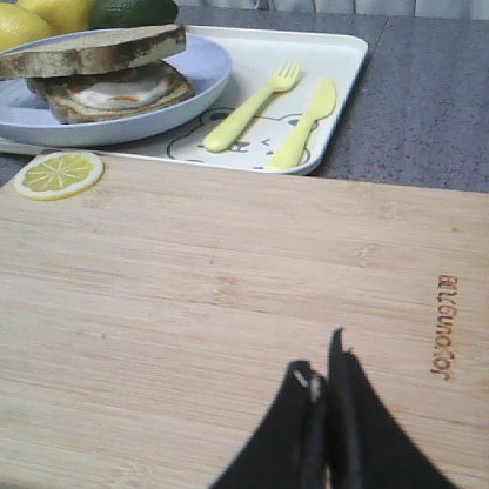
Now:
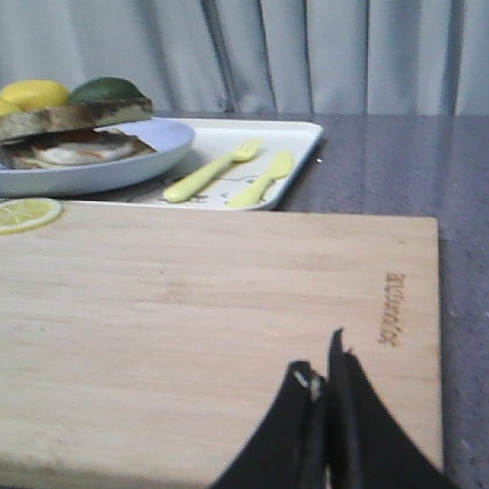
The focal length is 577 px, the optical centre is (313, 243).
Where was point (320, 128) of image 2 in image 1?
[364, 44]
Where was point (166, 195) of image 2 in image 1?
[206, 143]
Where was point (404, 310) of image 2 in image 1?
[458, 329]
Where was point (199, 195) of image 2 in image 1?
[240, 142]
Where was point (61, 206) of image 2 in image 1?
[102, 162]
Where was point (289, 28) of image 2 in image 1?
out of view
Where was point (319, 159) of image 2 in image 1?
[363, 88]
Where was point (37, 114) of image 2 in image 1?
[66, 55]
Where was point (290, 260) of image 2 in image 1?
[341, 251]
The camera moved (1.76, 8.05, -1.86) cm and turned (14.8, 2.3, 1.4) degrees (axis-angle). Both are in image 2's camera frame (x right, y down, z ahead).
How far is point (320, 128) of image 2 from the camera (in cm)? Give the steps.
Same point in image 1: (364, 44)
Lens distortion: small
With the camera's turn undone = (364, 44) rotated by (-14.8, -2.3, -1.4) degrees = (336, 200)
Parallax in y = 200 - 128 = 72 px
Pixels from centre = 200 - 243 = -43 px
Depth = (focal length * move down - pixels from centre * move ahead) / parallax = (577 * 8.05 - (-43) * (-1.86)) / 72 = (4644.85 - 79.98) / 72 = 4564.87 / 72 = 63.4 cm
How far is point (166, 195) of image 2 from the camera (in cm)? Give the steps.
Same point in image 1: (206, 143)
Lens distortion: small
With the camera's turn undone = (206, 143) rotated by (-14.8, -2.3, -1.4) degrees = (182, 296)
Parallax in y = 296 - 195 = 101 px
Pixels from centre = 296 - 243 = 53 px
Depth = (focal length * move down - pixels from centre * move ahead) / parallax = (577 * 8.05 - 53 * (-1.86)) / 101 = (4644.85 - (-98.58)) / 101 = 4743.43 / 101 = 47.0 cm
